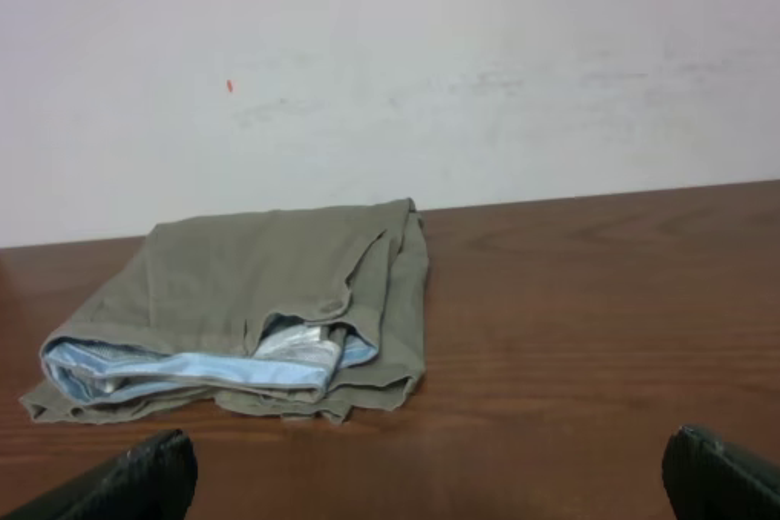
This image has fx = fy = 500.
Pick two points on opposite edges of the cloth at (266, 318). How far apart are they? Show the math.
Real size ~ 25.7 cm
Endpoints: (50, 337), (421, 305)
Size in the image = sqrt((421 - 50)**2 + (337 - 305)**2) = 372 px
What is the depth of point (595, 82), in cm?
55.2
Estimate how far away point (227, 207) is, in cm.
60.8
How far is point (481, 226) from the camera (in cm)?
56.8
